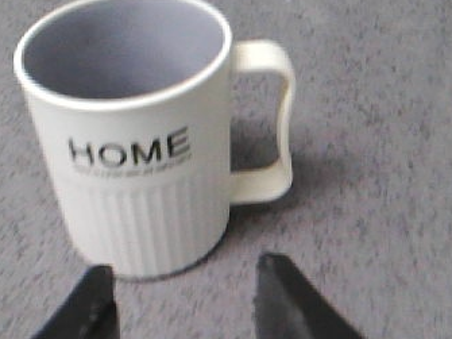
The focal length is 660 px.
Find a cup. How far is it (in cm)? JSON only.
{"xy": [134, 131], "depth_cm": 21.7}
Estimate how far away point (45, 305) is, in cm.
26.7
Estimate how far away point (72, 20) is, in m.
0.259
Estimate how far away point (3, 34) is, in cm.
44.0
